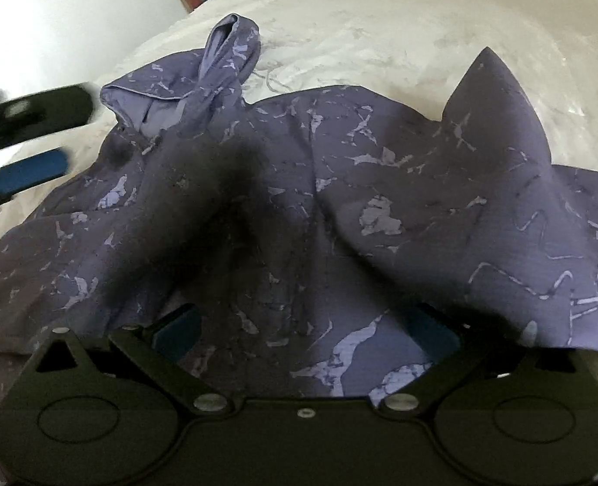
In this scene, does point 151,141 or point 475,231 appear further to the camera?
point 151,141

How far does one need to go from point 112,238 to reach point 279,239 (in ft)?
0.45

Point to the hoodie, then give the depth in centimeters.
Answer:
(326,208), 17.8 centimeters

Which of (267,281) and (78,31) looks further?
(78,31)

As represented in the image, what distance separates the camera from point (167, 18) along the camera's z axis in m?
1.19

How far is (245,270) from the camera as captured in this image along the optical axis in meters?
0.18

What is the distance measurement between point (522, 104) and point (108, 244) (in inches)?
11.10

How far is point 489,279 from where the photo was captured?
3.58 inches

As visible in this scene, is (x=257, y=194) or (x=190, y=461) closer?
(x=190, y=461)

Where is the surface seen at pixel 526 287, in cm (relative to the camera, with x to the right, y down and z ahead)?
(7.1, 1.4, 8.2)

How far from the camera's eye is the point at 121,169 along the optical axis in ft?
0.95

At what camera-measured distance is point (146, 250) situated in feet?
0.67

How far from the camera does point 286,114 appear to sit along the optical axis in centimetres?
25.6

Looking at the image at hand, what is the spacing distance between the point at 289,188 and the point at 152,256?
0.337ft

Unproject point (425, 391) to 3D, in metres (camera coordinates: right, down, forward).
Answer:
(0.027, 0.032, 0.061)

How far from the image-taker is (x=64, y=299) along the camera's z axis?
0.654ft

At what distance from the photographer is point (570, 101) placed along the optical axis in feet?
0.60

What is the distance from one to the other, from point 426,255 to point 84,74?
1.59 meters
